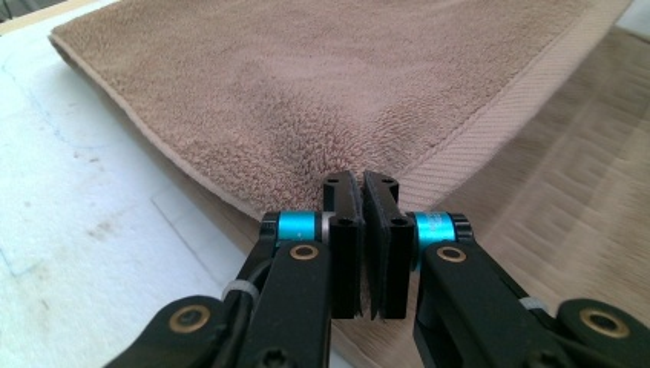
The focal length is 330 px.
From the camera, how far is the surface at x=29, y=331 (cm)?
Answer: Approximately 14.7 cm.
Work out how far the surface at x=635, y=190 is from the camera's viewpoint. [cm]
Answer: Roughly 18.6 cm.
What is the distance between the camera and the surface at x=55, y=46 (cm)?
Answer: Close to 25.9 cm.
